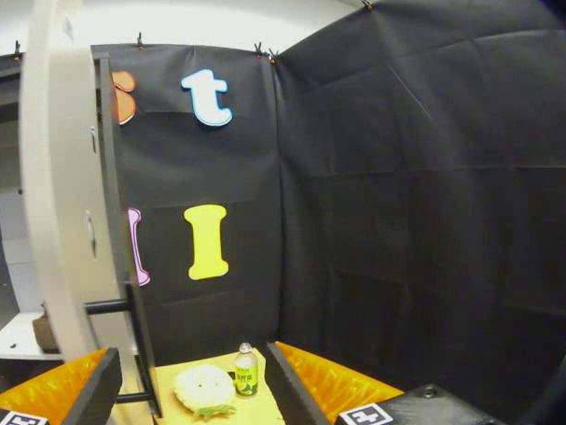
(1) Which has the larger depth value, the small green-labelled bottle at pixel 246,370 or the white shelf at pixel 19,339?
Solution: The small green-labelled bottle.
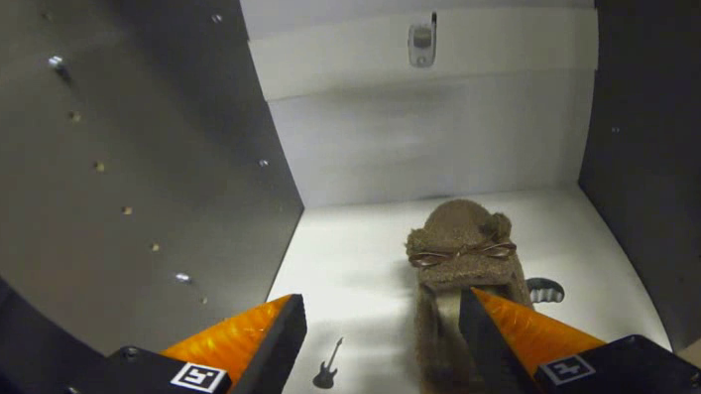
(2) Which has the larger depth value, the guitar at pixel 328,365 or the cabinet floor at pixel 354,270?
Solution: The cabinet floor.
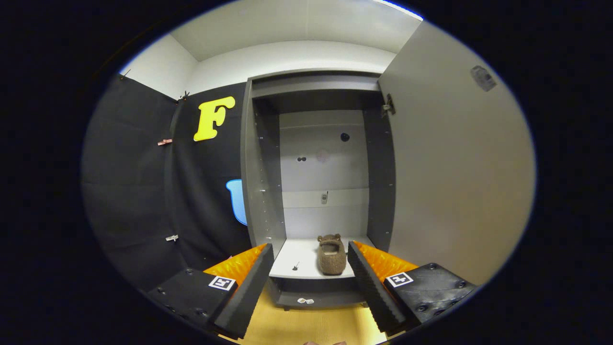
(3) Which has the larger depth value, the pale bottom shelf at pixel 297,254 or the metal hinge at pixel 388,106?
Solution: The pale bottom shelf.
